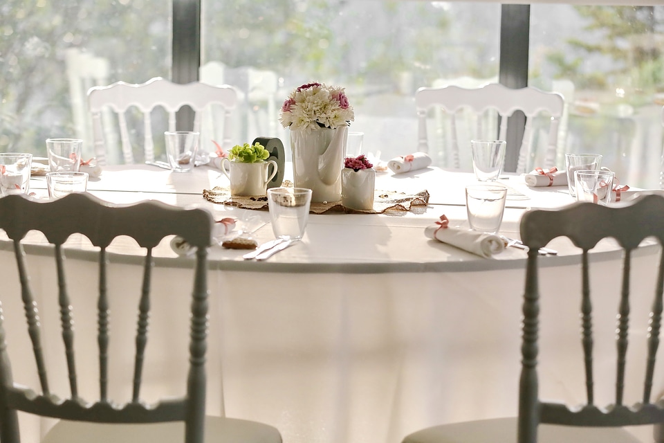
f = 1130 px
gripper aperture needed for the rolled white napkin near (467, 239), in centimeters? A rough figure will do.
Approx. 4cm.

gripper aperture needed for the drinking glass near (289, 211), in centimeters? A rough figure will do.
Approx. 7cm.

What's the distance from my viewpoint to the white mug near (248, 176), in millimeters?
Approx. 2622mm.

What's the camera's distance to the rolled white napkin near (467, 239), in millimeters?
Approx. 2149mm.

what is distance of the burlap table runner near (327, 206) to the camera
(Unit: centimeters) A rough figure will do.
Approx. 252cm.

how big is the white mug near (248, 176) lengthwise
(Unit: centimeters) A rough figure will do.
Approx. 12cm.

